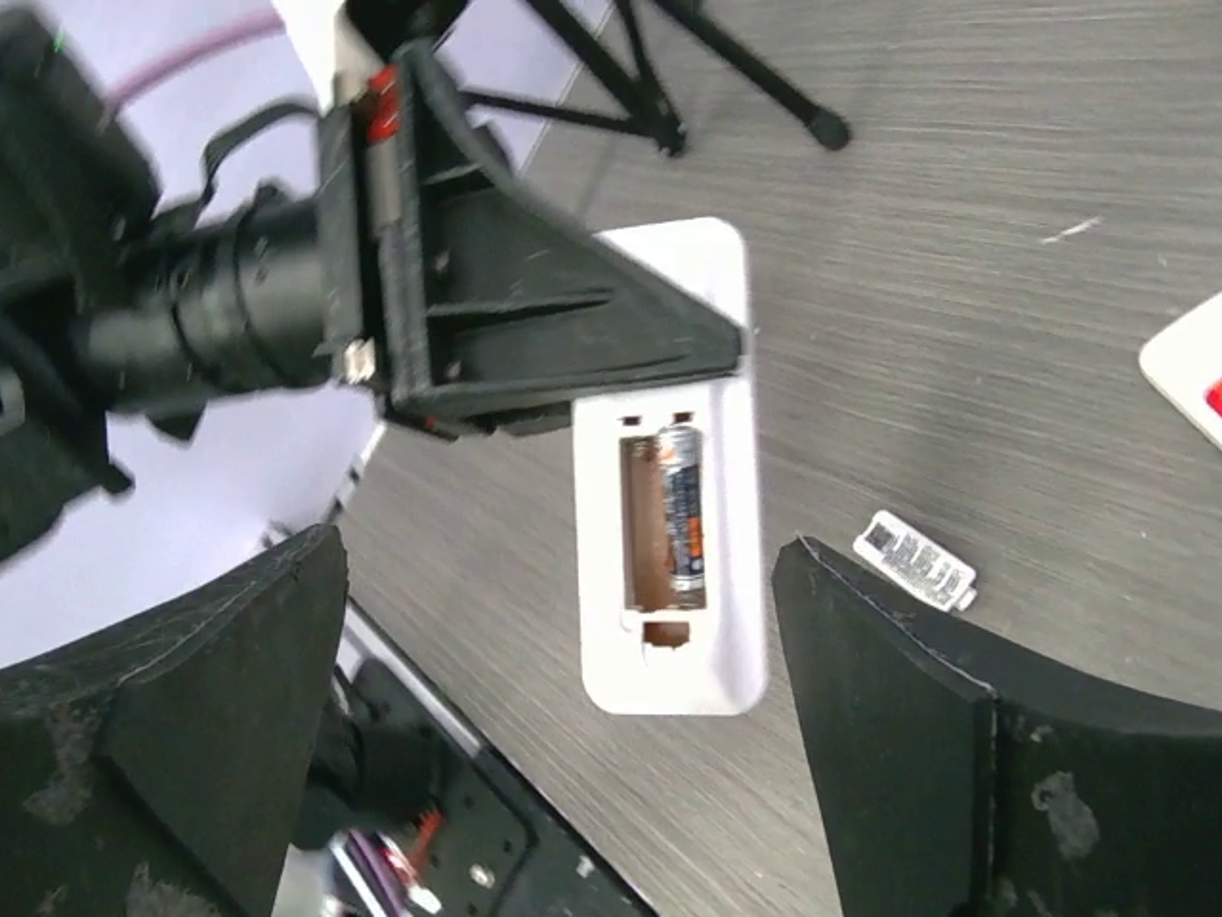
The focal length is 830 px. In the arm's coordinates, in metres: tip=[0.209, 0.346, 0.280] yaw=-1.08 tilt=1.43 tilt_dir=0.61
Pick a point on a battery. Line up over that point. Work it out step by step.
Battery: at (680, 438)
Where the gripper would land: (1009, 747)
Offset right in the picture ≈ -0.006 m
Offset up in the picture ≈ 0.050 m
Picture right, in the arm's axes = (cos(yaw), sin(yaw)) = (cos(-1.08), sin(-1.08)) = (0.471, -0.882)
Picture up, in the arm's axes = (-sin(yaw), cos(yaw)) = (0.882, 0.471)
Move = offset right × picture right + offset up × picture up = -0.006 × (0.471, -0.882) + 0.050 × (0.882, 0.471) = (0.041, 0.029) m
Target = tip + move = (0.209, 0.346) + (0.041, 0.029) = (0.250, 0.375) m
Length of the move = √(0.041² + 0.029²) = 0.050 m
Lined up to begin with (within 0.02 m)? 0.050 ≥ 0.02, so no
